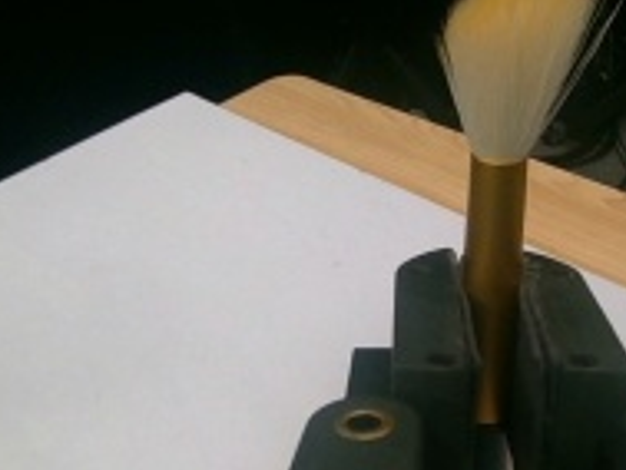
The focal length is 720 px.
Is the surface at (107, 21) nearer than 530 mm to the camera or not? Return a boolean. False
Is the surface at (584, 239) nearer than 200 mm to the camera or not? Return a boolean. False
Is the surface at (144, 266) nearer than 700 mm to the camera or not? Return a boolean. True
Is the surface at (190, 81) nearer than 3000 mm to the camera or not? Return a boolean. True
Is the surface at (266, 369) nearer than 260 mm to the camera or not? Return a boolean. False
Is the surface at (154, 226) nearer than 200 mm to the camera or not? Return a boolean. False
